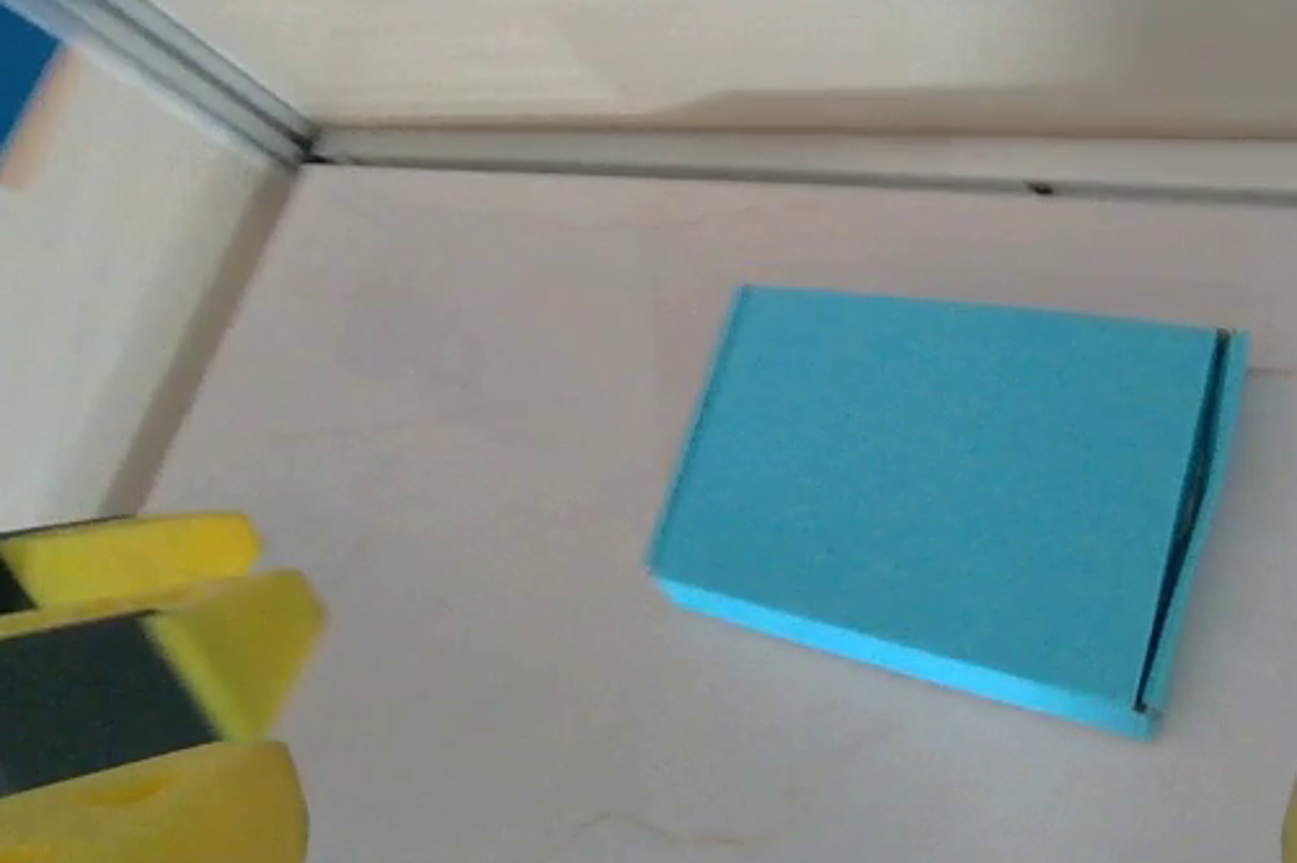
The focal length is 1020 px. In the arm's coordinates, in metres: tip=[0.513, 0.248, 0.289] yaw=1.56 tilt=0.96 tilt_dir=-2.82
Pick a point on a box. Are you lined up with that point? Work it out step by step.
Box: pixel (954, 494)
Spot straight below the gripper: (1152, 857)
Gap right in the image ~ -0.048 m
Gap up in the image ~ 0.118 m
Image right, in the arm's axes = (cos(yaw), sin(yaw)) = (cos(1.56), sin(1.56)) = (0.011, 1.000)
Image up, in the arm's axes = (-sin(yaw), cos(yaw)) = (-1.000, 0.011)
Move = gap right * image right + gap up * image up = -0.048 * (0.011, 1.000) + 0.118 * (-1.000, 0.011) = (-0.119, -0.047) m
Target = tip + move = (0.513, 0.248) + (-0.119, -0.047) = (0.394, 0.201) m
Length of the move = sqrt((-0.119)**2 + (-0.047)**2) = 0.128 m
Lined up (within 0.02 m)? 0.128 >= 0.02, so no
